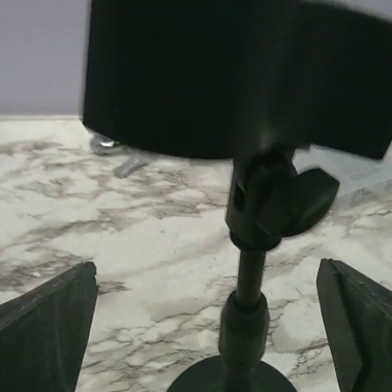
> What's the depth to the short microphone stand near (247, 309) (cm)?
Somewhere near 18.0 cm.
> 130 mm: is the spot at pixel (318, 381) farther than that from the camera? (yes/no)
yes
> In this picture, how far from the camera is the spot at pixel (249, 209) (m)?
Roughly 0.133 m from the viewpoint.
